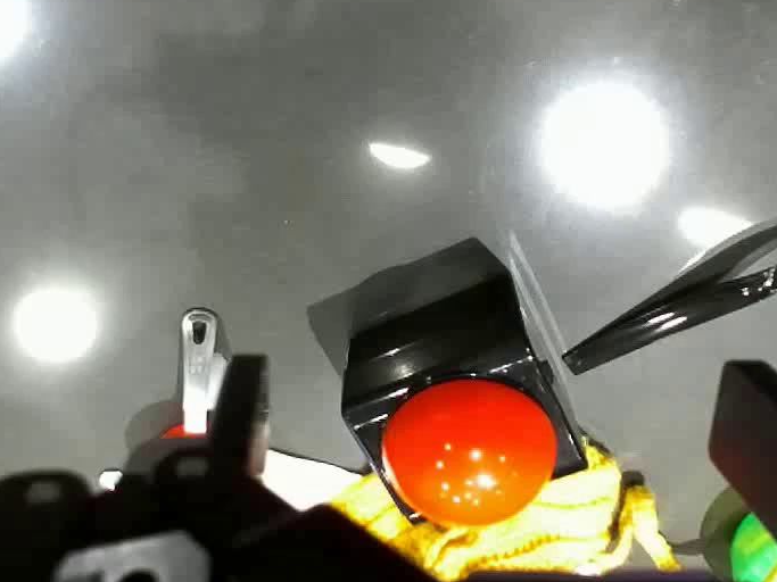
Does the red button stretch wider than 6 cm? Return a boolean.
true
Need depth of the red button from the camera. Measure in cm.
41.8 cm
